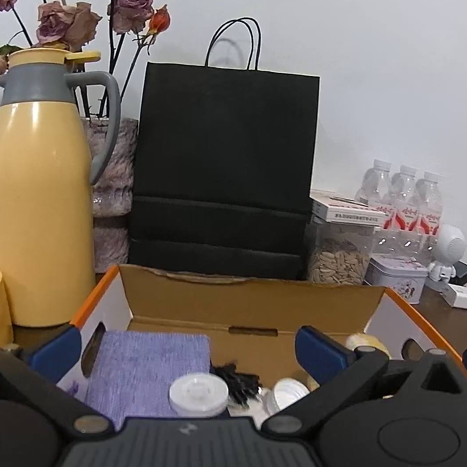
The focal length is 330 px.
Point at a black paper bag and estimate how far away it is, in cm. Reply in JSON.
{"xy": [223, 170], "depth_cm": 45.1}
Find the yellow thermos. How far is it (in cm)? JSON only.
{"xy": [38, 214], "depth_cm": 31.4}
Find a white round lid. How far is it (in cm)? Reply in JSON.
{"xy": [199, 392], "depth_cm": 21.1}
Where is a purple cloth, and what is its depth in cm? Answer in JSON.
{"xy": [144, 368], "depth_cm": 24.8}
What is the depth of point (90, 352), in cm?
25.5
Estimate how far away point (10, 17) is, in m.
0.47
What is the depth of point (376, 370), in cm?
7.8
